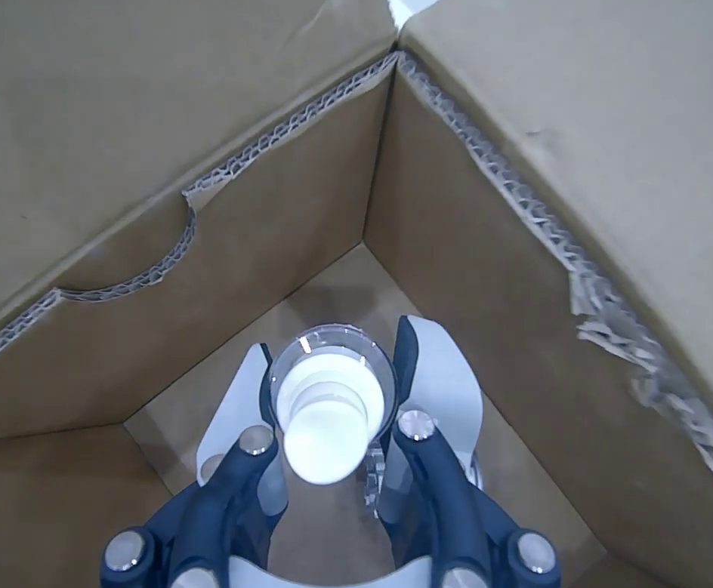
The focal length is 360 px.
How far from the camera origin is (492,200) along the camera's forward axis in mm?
138

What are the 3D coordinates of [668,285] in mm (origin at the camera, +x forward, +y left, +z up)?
(115, -98, 3)

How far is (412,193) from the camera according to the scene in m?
0.183

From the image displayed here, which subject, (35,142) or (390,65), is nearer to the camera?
(35,142)

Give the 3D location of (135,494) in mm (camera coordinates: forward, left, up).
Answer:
(204, 135, -122)

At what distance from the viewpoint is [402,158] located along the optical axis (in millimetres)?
172

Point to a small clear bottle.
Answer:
(329, 386)

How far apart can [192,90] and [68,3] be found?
0.034 m

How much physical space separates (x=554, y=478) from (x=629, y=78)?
0.246 metres

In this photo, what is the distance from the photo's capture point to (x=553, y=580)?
6.2 cm

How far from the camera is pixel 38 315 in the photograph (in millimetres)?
118

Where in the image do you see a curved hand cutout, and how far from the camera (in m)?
(177, 250), 0.145 m

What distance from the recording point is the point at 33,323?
11.8cm

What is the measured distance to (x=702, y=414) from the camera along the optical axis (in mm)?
113

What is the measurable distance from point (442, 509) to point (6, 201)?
138 millimetres

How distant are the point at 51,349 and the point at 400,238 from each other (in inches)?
7.04

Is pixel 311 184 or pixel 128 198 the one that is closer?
pixel 128 198

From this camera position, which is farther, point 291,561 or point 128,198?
point 291,561

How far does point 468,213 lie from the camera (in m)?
0.156
